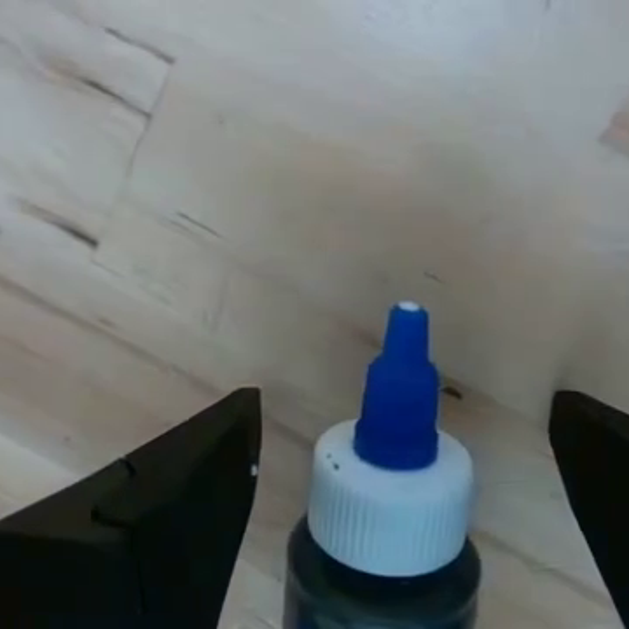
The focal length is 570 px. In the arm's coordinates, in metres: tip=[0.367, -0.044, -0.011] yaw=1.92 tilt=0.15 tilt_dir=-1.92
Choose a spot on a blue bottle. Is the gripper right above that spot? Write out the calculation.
Blue bottle: at (388, 474)
Going straight down, the gripper lands at: (412, 415)
Error right in the picture ≈ -0.002 m
Error up in the picture ≈ 0.002 m
Picture right, in the arm's axes = (cos(yaw), sin(yaw)) = (cos(1.92), sin(1.92)) = (-0.342, 0.940)
Picture up, in the arm's axes = (-sin(yaw), cos(yaw)) = (-0.940, -0.342)
Move = error right × picture right + error up × picture up = -0.002 × (-0.342, 0.940) + 0.002 × (-0.940, -0.342) = (-0.001, -0.003) m
Goal = tip + move = (0.367, -0.044) + (-0.001, -0.003) = (0.366, -0.047) m
Distance to move = √((-0.001)² + (-0.003)²) = 0.003 m
Lined up (within 0.02 m)? 0.003 < 0.02, so yes
